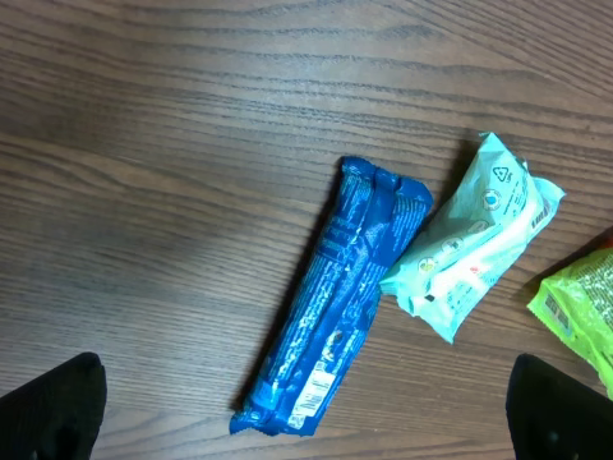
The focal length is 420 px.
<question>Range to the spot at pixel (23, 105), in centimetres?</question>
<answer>20.6 cm.</answer>
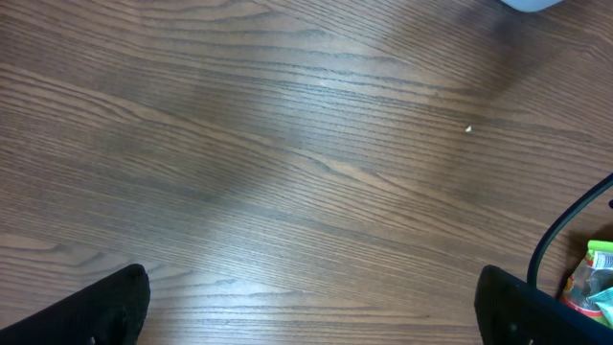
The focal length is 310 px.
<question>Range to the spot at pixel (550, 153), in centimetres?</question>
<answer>38.0 cm.</answer>
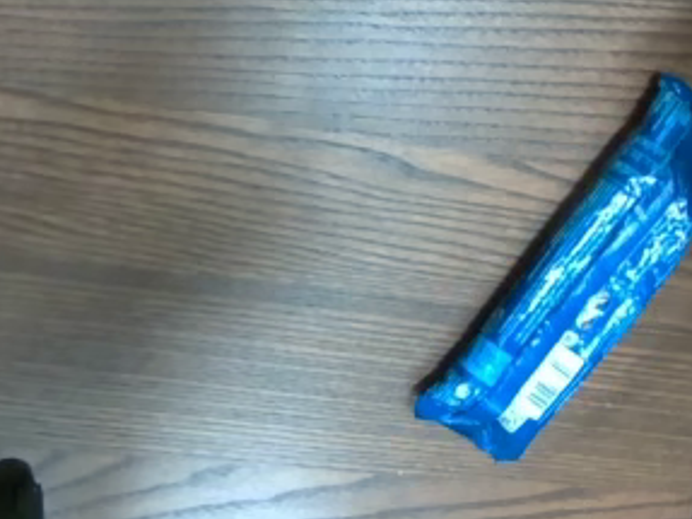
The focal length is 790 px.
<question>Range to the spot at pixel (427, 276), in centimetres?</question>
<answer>37.4 cm.</answer>
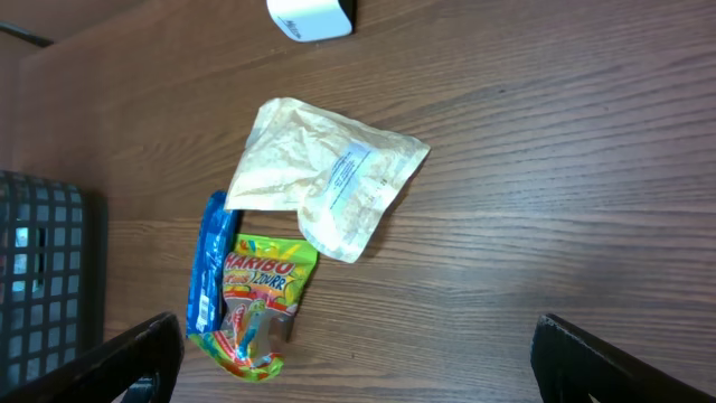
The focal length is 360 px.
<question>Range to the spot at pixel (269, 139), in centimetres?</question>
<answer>42.3 cm.</answer>
